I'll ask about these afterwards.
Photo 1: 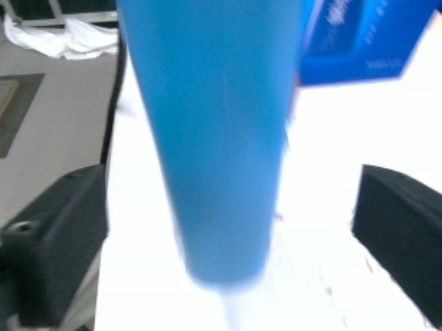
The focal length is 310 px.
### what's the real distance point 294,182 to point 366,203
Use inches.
9.0

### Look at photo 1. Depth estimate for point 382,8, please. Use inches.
14.0

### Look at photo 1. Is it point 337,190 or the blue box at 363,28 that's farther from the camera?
blue box at 363,28

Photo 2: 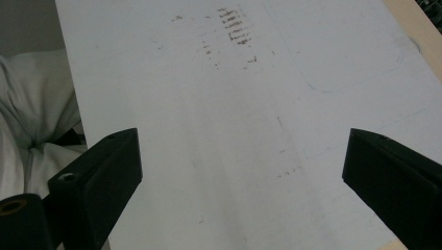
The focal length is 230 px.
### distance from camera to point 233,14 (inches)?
13.6

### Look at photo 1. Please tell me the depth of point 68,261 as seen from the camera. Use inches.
2.8

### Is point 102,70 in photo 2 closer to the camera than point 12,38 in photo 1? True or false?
True

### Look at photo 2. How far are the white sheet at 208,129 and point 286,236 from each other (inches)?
6.1

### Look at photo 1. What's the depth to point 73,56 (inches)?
65.7

